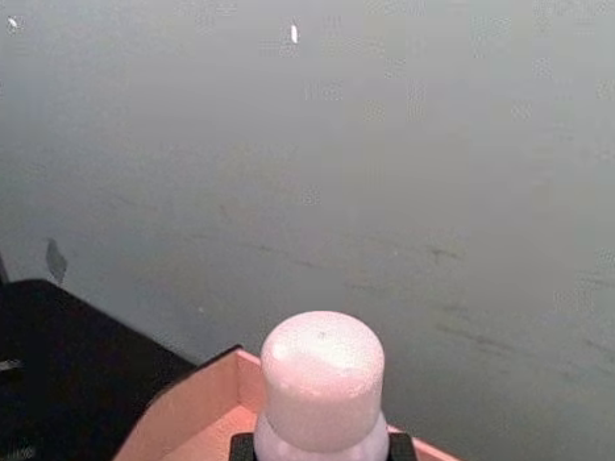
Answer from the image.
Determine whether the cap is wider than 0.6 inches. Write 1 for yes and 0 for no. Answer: 1
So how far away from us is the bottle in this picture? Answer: It's 5.3 inches away.
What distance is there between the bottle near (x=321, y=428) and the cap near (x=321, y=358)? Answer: I get 0.7 inches.
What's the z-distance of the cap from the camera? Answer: Looks like 5.2 inches.
